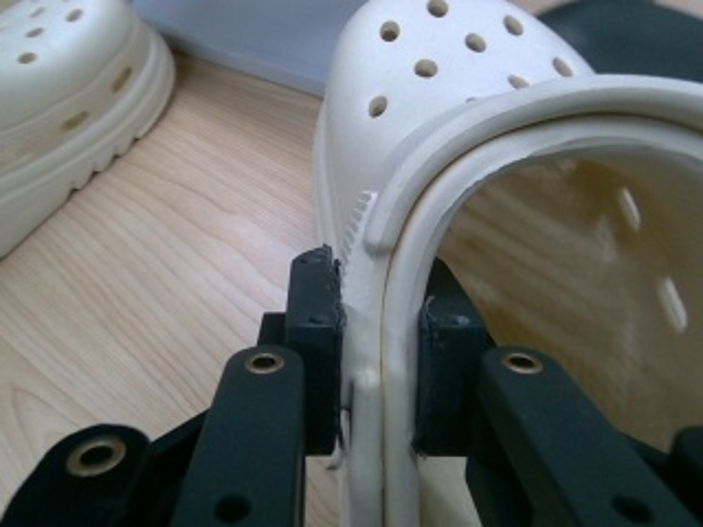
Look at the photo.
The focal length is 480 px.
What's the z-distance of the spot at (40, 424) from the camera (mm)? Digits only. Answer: 197
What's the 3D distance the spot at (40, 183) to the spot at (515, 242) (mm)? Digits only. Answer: 238
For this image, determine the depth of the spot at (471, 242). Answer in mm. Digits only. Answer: 176
